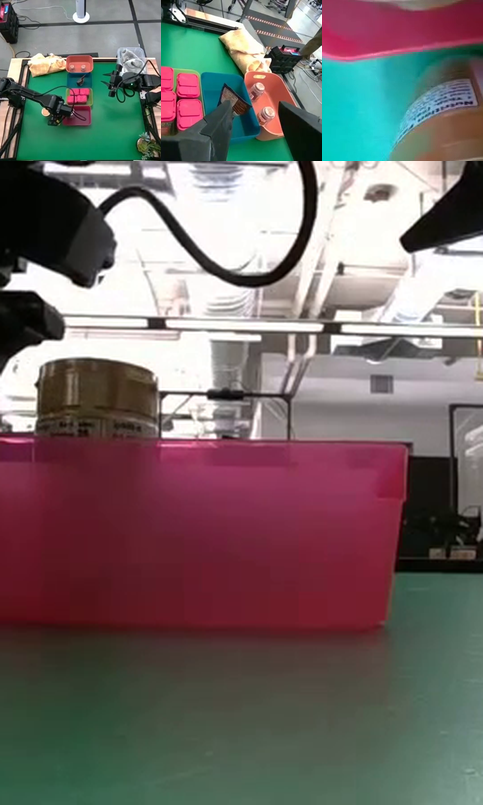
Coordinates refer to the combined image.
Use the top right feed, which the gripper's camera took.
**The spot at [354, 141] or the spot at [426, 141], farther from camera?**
the spot at [354, 141]

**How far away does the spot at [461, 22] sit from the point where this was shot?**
about 14.7 cm

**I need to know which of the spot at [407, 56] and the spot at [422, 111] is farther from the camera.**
the spot at [407, 56]

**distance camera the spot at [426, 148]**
about 8.3 cm

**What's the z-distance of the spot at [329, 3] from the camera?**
about 13.5 cm

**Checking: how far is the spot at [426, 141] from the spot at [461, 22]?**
about 7.6 cm

